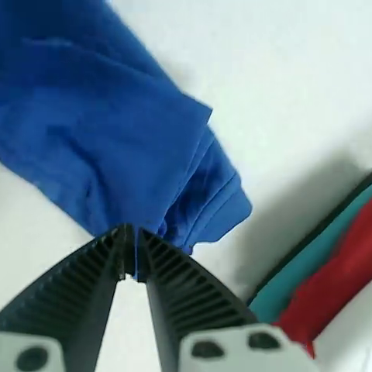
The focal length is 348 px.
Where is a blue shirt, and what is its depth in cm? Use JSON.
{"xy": [69, 117], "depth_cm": 19.6}
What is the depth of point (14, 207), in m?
0.213
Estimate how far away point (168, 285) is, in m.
0.098
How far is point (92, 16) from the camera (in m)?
0.189
